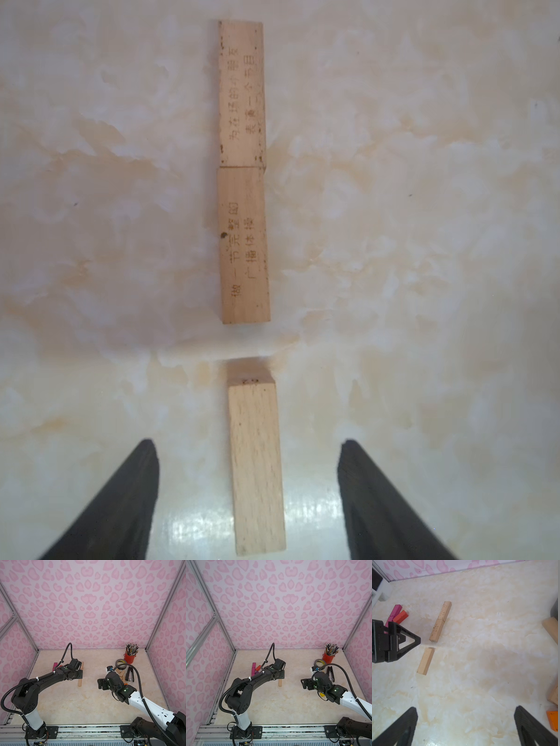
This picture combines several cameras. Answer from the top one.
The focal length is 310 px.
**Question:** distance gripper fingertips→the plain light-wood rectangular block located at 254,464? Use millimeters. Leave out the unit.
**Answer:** 68

